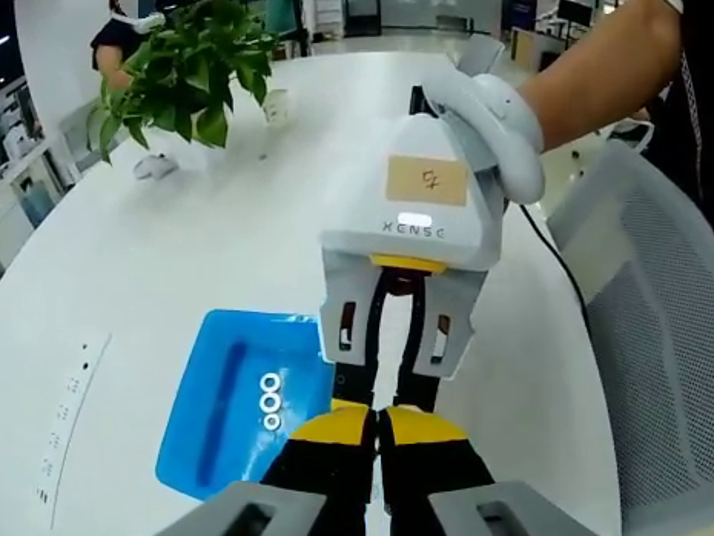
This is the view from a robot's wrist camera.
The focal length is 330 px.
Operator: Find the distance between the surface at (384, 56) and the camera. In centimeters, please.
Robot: 129.1cm
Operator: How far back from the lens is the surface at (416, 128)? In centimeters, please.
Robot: 10.4cm
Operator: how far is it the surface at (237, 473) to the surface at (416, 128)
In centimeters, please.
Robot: 28.0cm
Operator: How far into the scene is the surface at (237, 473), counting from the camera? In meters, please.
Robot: 0.221m
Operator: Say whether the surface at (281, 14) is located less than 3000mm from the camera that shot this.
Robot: yes
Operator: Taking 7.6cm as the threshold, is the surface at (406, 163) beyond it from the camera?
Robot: yes
